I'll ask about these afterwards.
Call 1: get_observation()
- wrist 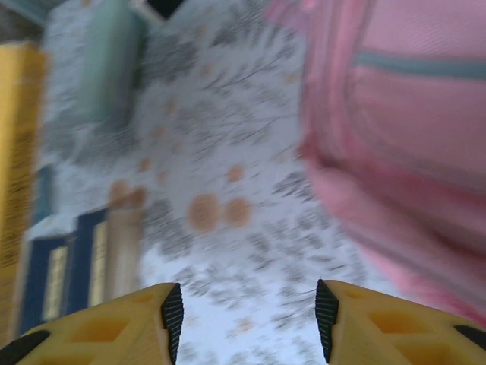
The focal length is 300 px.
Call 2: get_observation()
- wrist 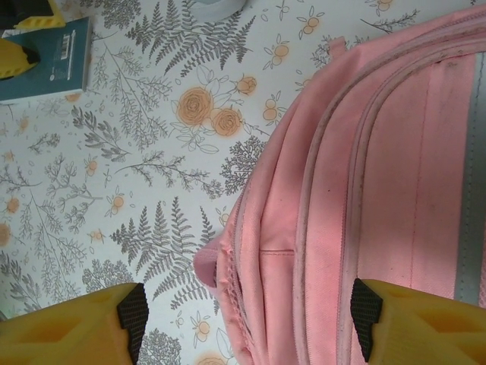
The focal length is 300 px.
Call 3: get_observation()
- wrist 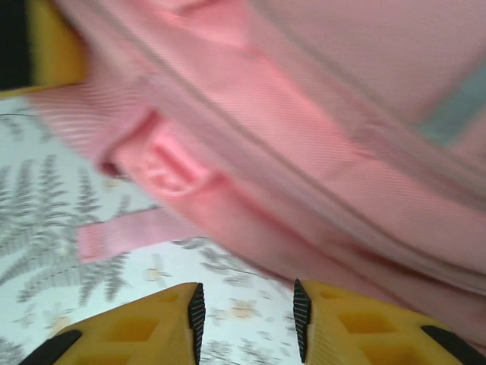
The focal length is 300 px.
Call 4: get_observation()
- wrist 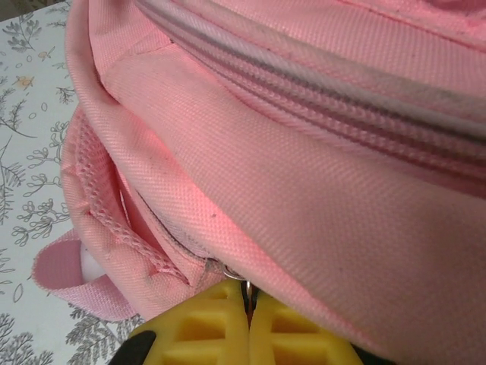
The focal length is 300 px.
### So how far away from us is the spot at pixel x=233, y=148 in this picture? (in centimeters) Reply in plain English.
The range from the camera to the spot at pixel x=233, y=148 is 7.2cm.

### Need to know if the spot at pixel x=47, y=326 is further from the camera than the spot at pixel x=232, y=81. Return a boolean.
true

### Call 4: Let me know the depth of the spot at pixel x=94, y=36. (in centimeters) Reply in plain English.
The spot at pixel x=94, y=36 is at a depth of 11.5cm.

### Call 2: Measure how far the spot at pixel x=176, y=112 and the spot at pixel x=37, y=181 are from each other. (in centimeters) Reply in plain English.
From the spot at pixel x=176, y=112 to the spot at pixel x=37, y=181 it is 20.6cm.

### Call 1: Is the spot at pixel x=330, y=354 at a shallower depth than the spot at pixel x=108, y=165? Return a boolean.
true

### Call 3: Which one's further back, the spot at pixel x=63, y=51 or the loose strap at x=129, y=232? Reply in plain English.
Of the pair the spot at pixel x=63, y=51 and the loose strap at x=129, y=232, the one farther out is the loose strap at x=129, y=232.

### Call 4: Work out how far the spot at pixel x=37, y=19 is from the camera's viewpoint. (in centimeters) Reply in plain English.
Relative to the camera, the spot at pixel x=37, y=19 sits at a depth of 31.6cm.

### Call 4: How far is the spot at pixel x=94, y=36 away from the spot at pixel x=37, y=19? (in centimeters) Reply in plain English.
The vector from the spot at pixel x=94, y=36 to the spot at pixel x=37, y=19 has a length of 28.5cm.

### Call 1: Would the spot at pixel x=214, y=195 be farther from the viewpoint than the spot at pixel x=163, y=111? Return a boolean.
false

